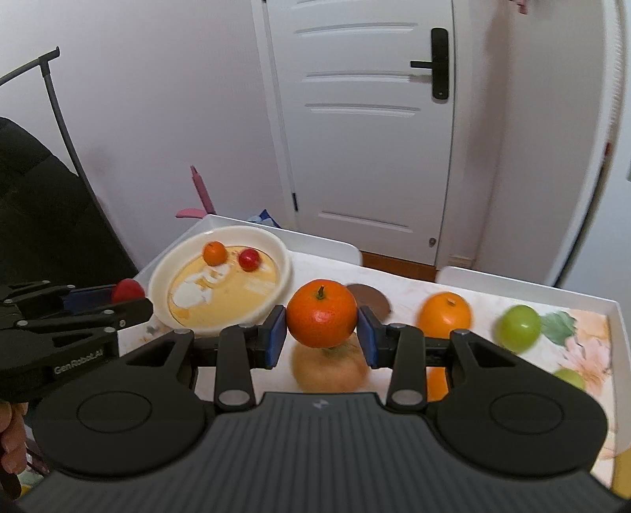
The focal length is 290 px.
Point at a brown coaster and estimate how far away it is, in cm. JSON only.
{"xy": [366, 296], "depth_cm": 31.4}
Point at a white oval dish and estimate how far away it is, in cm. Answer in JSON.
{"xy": [259, 239], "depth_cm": 42.7}
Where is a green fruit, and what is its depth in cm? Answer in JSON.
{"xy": [518, 330], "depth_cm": 24.0}
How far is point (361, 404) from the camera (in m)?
0.055
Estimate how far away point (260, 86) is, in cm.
115.2
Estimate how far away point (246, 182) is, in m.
1.243
